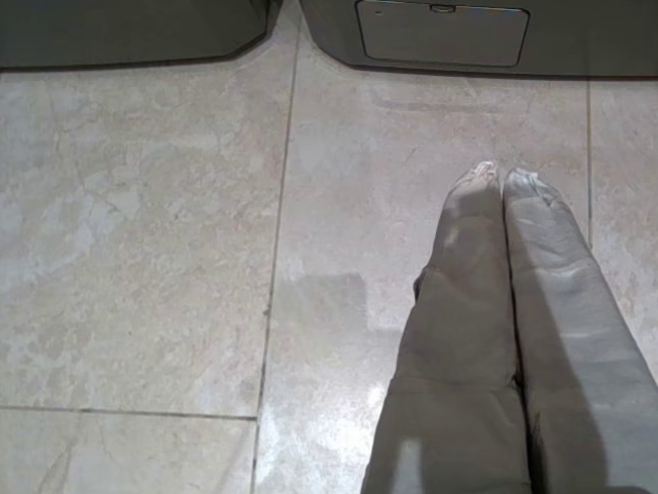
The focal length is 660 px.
Please report the distance between the lens and the tiled floor located at 97,265. Measure in inches. Just the number.
=> 29.6
If I drew a straight line from the tiled floor located at 97,265 to the spot at 160,243, how long would it be (inches)? Just the number.
=> 2.7
Let me know whether the spot at 70,402 is farther from the camera than 16in.
=> Yes.
